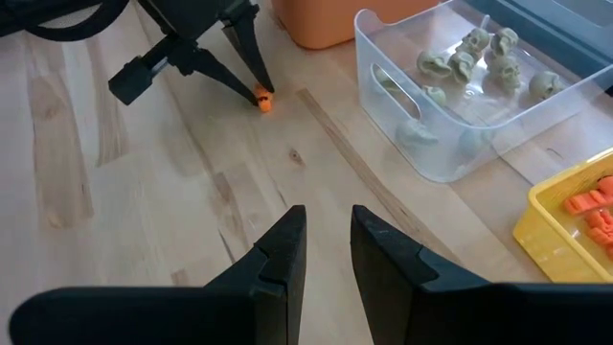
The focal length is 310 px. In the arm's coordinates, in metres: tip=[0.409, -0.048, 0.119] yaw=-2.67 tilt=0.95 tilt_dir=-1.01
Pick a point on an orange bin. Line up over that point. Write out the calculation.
Orange bin: pixel (316, 19)
Going straight down, the gripper lands at: (342, 298)
Gap right in the image ≈ -0.008 m
Gap up in the image ≈ 0.241 m
Image right, in the arm's axes = (cos(yaw), sin(yaw)) = (cos(-2.67), sin(-2.67)) = (-0.891, -0.454)
Image up, in the arm's axes = (-sin(yaw), cos(yaw)) = (0.454, -0.891)
Move = gap right × image right + gap up × image up = -0.008 × (-0.891, -0.454) + 0.241 × (0.454, -0.891) = (0.117, -0.211) m
Goal = tip + move = (0.409, -0.048) + (0.117, -0.211) = (0.526, -0.259) m
Distance to move = √(0.117² + (-0.211)²) = 0.241 m
Lined up before moving (within 0.02 m)? 0.241 ≥ 0.02, so no
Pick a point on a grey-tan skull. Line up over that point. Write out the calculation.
Grey-tan skull: pixel (546, 85)
Going straight down, the gripper lands at: (342, 298)
Gap right in the image ≈ 0.185 m
Gap up in the image ≈ 0.164 m
Image right, in the arm's axes = (cos(yaw), sin(yaw)) = (cos(-2.67), sin(-2.67)) = (-0.891, -0.454)
Image up, in the arm's axes = (-sin(yaw), cos(yaw)) = (0.454, -0.891)
Move = gap right × image right + gap up × image up = 0.185 × (-0.891, -0.454) + 0.164 × (0.454, -0.891) = (-0.090, -0.230) m
Goal = tip + move = (0.409, -0.048) + (-0.090, -0.230) = (0.319, -0.278) m
Distance to move = √((-0.090)² + (-0.230)²) = 0.247 m
Lined up before moving (within 0.02 m)? 0.247 ≥ 0.02, so no
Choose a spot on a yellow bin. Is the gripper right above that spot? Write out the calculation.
Yellow bin: pixel (573, 262)
Going straight down, the gripper lands at: (342, 298)
Gap right in the image ≈ 0.129 m
Gap up in the image ≈ 0.008 m
Image right, in the arm's axes = (cos(yaw), sin(yaw)) = (cos(-2.67), sin(-2.67)) = (-0.891, -0.454)
Image up, in the arm's axes = (-sin(yaw), cos(yaw)) = (0.454, -0.891)
Move = gap right × image right + gap up × image up = 0.129 × (-0.891, -0.454) + 0.008 × (0.454, -0.891) = (-0.111, -0.066) m
Goal = tip + move = (0.409, -0.048) + (-0.111, -0.066) = (0.298, -0.114) m
Distance to move = √((-0.111)² + (-0.066)²) = 0.129 m
Lined up (within 0.02 m)? 0.129 ≥ 0.02, so no
